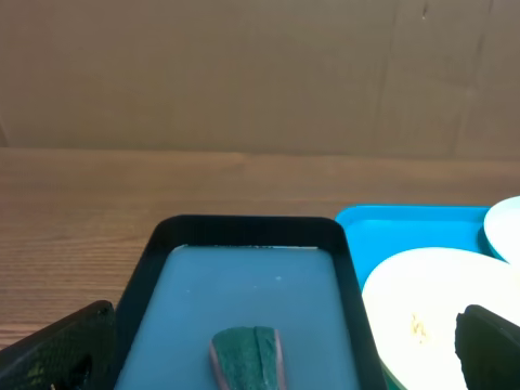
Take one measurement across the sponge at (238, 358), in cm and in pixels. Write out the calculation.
Real span ≈ 4.5 cm
Endpoints: (212, 358), (277, 358)
Span in pixels = 277 − 212 = 65 px
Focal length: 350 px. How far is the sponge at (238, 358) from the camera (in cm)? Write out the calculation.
Depth = focal length × real span / span in pixels = 350 × 4.5 / 65 = 24.2 cm
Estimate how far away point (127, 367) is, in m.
0.255
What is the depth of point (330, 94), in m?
0.585
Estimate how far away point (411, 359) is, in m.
0.269
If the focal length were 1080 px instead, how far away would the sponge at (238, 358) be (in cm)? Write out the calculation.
Depth = focal length × real span / span in pixels = 1080 × 4.5 / 65 = 74.8 cm
